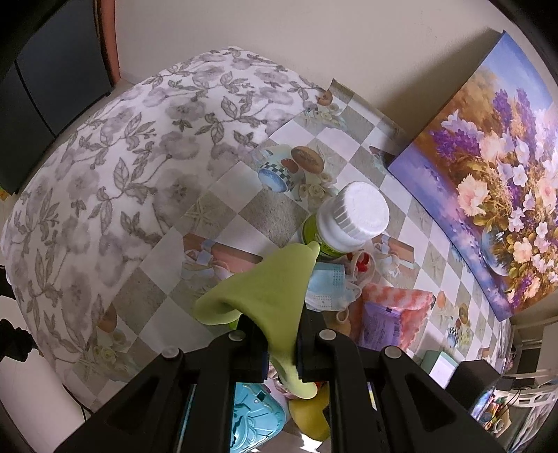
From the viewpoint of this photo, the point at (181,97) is 27.8 centimeters away.
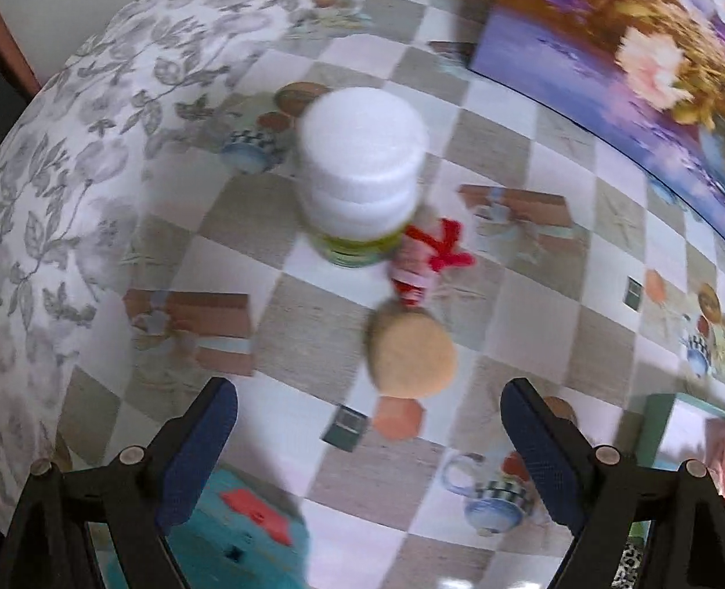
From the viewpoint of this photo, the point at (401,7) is 26.7 centimeters away.
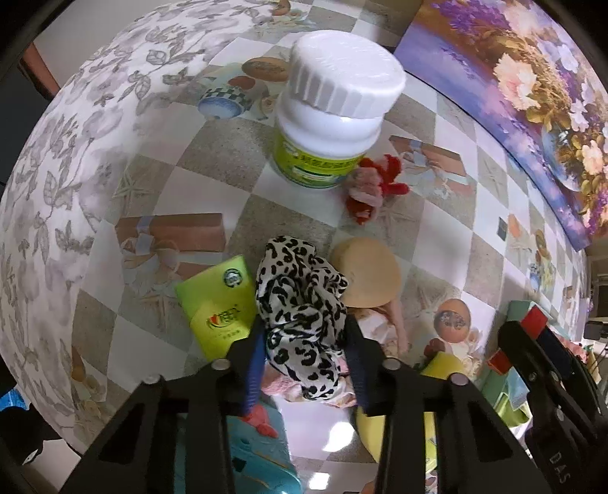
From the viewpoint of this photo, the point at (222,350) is 12.1 centimeters away.
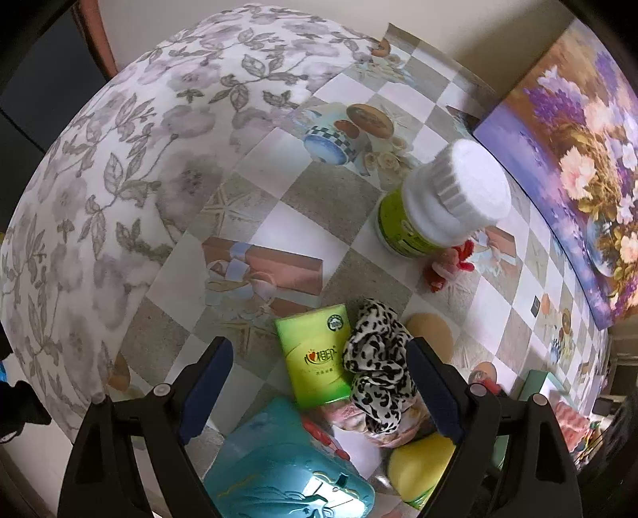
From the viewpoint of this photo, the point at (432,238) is 13.6 centimeters away.
